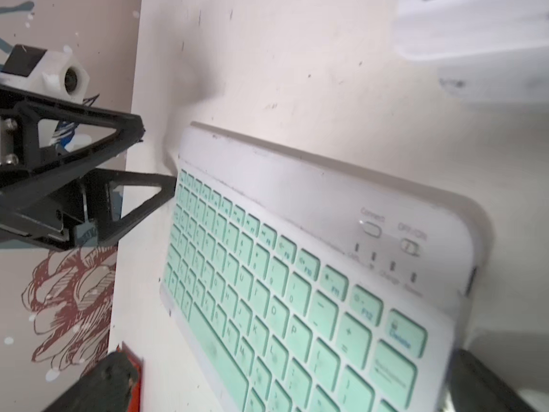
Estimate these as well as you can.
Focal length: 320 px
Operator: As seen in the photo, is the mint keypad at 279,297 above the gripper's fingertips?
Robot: Yes.
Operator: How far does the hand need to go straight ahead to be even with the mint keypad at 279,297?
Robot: 0.06 m.
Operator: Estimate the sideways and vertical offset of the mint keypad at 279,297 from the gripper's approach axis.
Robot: Left 0.01 m and down 0.03 m.
